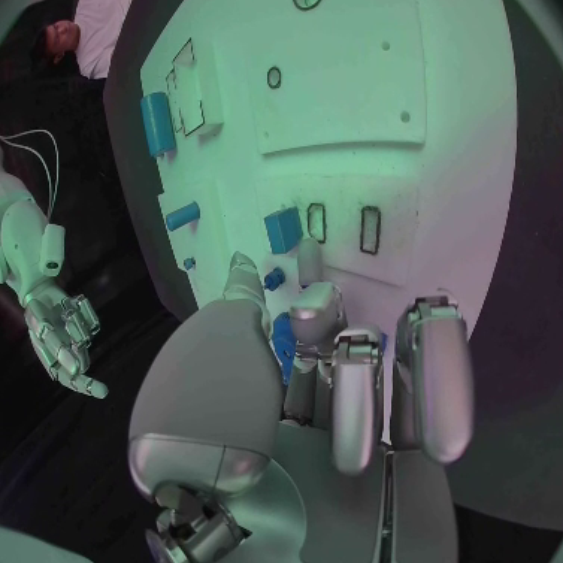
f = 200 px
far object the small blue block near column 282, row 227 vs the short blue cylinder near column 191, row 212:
the short blue cylinder
